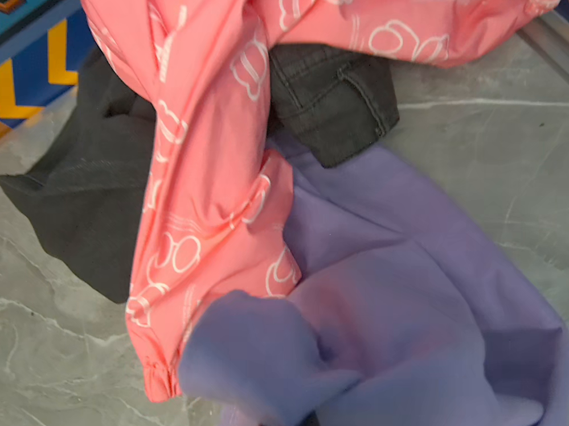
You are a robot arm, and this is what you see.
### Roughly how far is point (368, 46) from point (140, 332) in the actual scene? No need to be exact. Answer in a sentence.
The real-world distance between point (368, 46) and point (140, 332) is approximately 9 inches.

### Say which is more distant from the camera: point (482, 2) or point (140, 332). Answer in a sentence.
When point (482, 2) and point (140, 332) are compared by camera distance, the farther is point (482, 2).

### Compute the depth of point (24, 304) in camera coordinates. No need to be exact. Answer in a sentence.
The range from the camera to point (24, 304) is 16 inches.

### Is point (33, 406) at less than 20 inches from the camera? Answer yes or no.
yes

